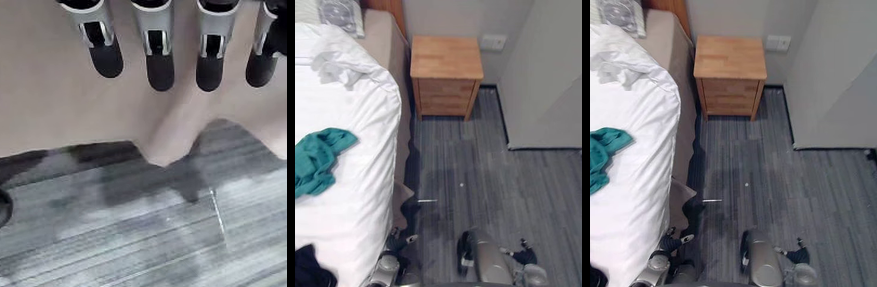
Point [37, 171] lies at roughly 586 millimetres from the camera.
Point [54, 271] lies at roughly 556 millimetres from the camera.
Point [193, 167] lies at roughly 620 millimetres from the camera.
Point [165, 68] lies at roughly 182 millimetres from the camera.
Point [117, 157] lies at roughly 604 millimetres from the camera.
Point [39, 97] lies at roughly 254 millimetres from the camera.
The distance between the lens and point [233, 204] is 617 millimetres.
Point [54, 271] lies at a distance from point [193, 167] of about 274 millimetres.
